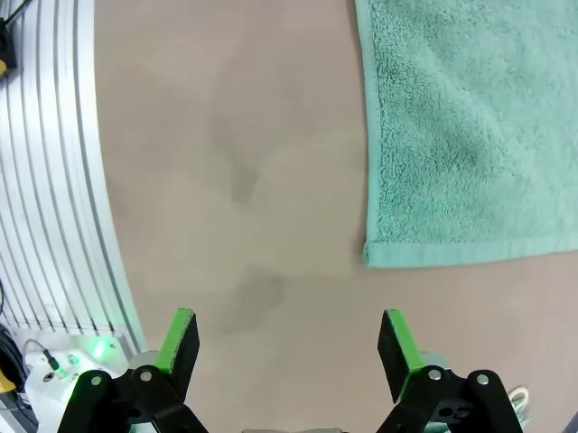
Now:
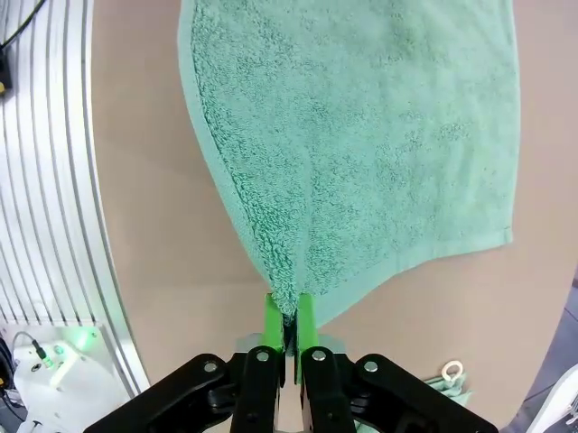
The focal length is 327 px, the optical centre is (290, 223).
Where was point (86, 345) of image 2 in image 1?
[103, 355]
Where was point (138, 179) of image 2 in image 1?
[155, 175]
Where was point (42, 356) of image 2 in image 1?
[55, 367]
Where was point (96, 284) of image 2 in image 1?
[114, 291]
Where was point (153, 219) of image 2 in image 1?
[177, 230]
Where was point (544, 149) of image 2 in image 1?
out of view
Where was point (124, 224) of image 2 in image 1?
[137, 234]
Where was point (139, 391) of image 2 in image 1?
hidden
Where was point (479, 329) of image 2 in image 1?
[550, 355]
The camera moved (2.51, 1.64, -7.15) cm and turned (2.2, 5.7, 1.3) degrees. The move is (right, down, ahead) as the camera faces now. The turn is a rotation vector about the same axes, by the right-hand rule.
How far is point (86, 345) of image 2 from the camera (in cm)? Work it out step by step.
In image 1: (103, 355)
Lens distortion: too large to triangulate
Depth ≈ 41.5 cm
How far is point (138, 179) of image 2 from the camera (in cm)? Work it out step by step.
In image 1: (155, 175)
Lens distortion: too large to triangulate
Depth ≈ 24.5 cm
